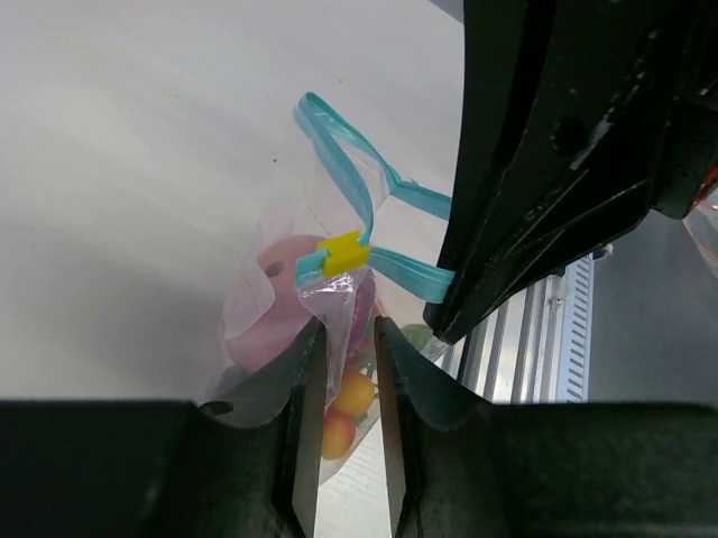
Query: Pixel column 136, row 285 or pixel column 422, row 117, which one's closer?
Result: pixel column 136, row 285
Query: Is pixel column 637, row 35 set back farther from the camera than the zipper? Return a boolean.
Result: false
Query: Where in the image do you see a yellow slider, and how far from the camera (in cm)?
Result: column 343, row 252, 13 cm
